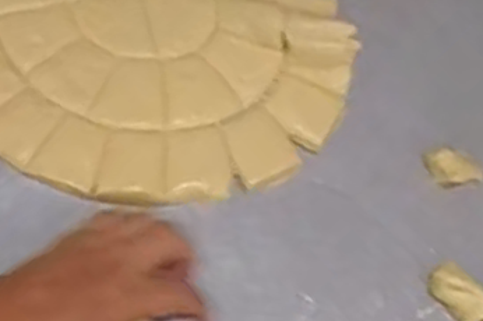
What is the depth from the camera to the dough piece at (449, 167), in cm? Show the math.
Edge pixels: (425, 167), (480, 167)
True span parallel to the image plane ≈ 3.6 cm
Span in pixels = 480 - 425 = 55 px
Focal length ≈ 830 px
Depth = focal length · true span / span in pixels = 830 · 3.6 / 55 = 54.3 cm
